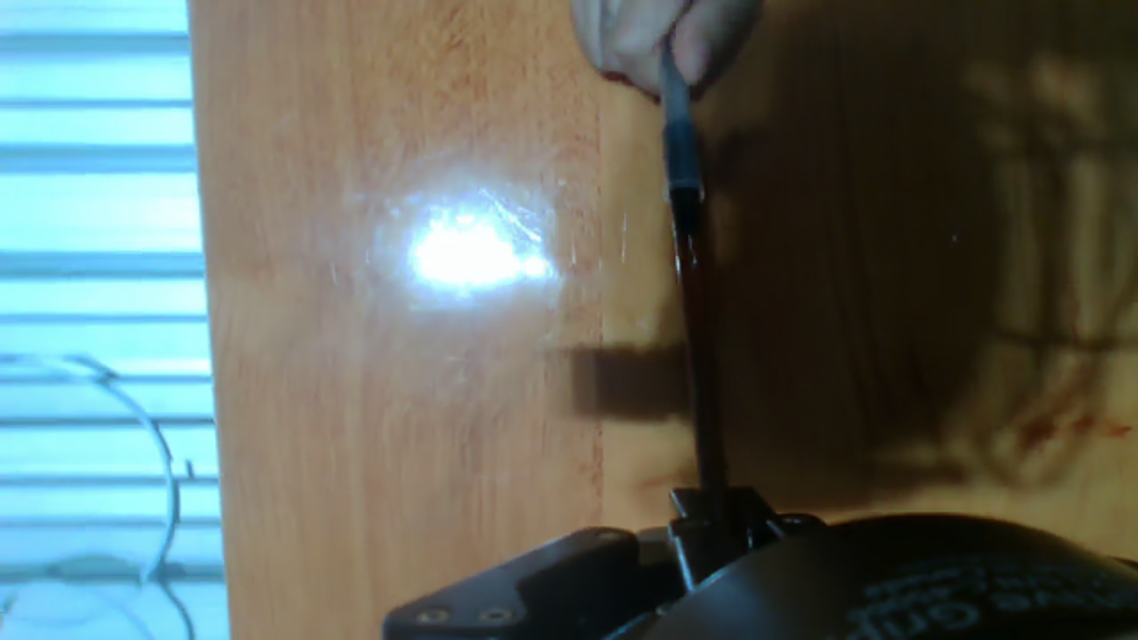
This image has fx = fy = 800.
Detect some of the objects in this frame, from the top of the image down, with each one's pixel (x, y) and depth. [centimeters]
- white cable: [102, 377]; 34.4 cm
- white window blind: [111, 505]; 35.2 cm

